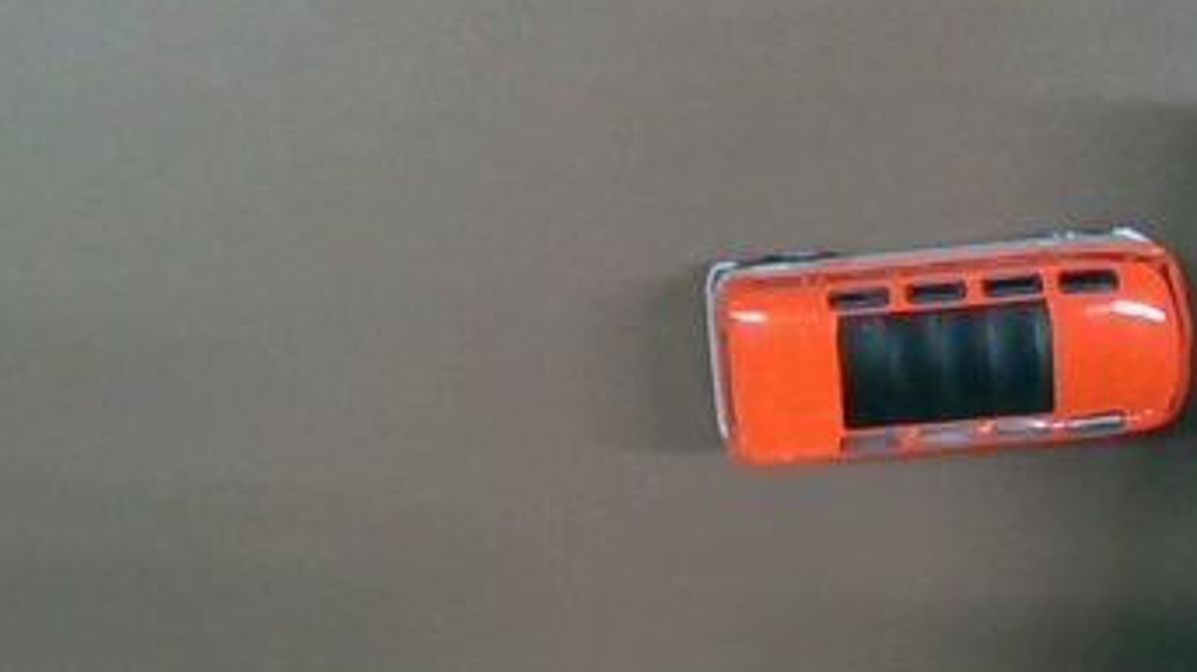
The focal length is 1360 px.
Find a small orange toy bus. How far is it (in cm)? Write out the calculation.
Location: (1058, 334)
Opposite edges: (715, 364), (1189, 328)
Apparent size = sqrt((1189 - 715)^2 + (364 - 328)^2) = 475 px
Actual size ≈ 11.5 cm
Depth = focal length * actual size / apparent size = 1360 * 11.5 / 475 = 32.9 cm
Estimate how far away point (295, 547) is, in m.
0.377
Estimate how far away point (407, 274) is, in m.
0.369
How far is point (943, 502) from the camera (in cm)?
37.8
